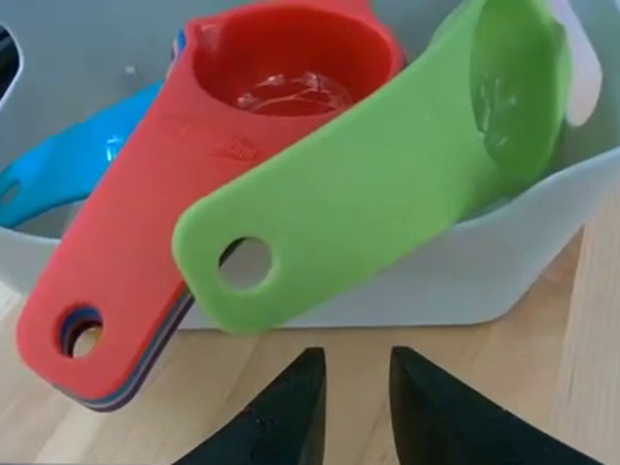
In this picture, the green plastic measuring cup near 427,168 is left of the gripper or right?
Right.
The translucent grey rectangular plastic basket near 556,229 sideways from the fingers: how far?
Right by 5.1 cm.
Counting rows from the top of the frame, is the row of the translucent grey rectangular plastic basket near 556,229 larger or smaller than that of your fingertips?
Smaller.
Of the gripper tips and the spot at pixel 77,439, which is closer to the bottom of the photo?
The spot at pixel 77,439.
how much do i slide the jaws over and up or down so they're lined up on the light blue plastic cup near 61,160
Left by 8.5 cm / up by 3.9 cm.
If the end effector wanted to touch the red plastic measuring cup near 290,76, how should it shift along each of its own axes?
Left by 1.7 cm / up by 6.3 cm / forward by 7.9 cm.
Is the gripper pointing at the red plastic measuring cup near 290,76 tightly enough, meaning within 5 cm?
No.
